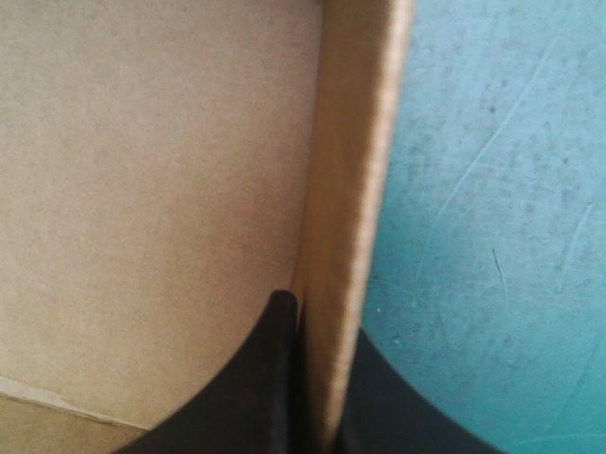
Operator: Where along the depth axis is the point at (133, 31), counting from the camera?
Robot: 158 mm
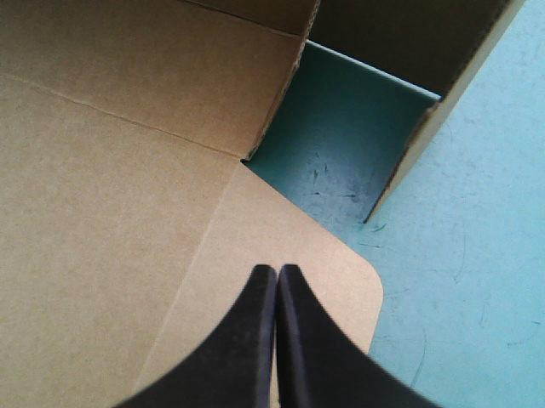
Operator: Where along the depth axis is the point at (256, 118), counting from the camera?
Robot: 255 mm
